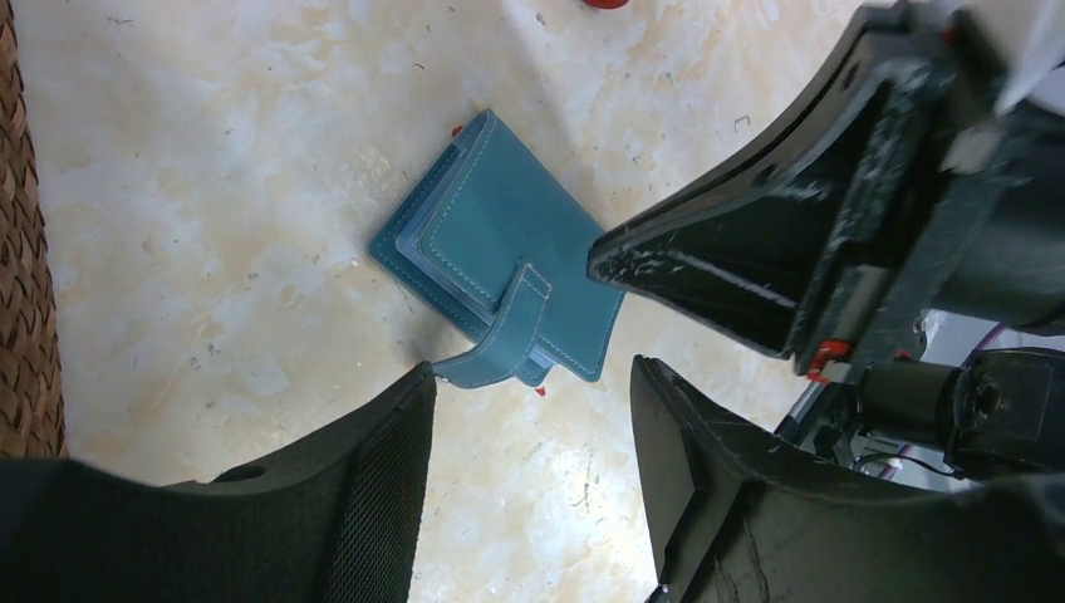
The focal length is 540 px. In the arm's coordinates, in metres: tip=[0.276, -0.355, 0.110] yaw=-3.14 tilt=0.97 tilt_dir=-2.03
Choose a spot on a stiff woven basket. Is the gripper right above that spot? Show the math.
Stiff woven basket: at (32, 398)
Spot straight below the gripper: (419, 339)
Error right in the image: about -0.115 m
Error up in the image: about -0.005 m
Image right, in the arm's axes = (cos(yaw), sin(yaw)) = (cos(-3.14), sin(-3.14)) = (-1.000, -0.002)
Image up, in the arm's axes = (-sin(yaw), cos(yaw)) = (0.002, -1.000)
Move = error right * image right + error up * image up = -0.115 * (-1.000, -0.002) + (-0.005) * (0.002, -1.000) = (0.115, 0.005) m
New position = tip + move = (0.276, -0.355) + (0.115, 0.005) = (0.391, -0.350) m
Distance to move = sqrt(0.115^2 + 0.005^2) = 0.115 m
Lined up (within 0.02 m)? 0.115 >= 0.02, so no
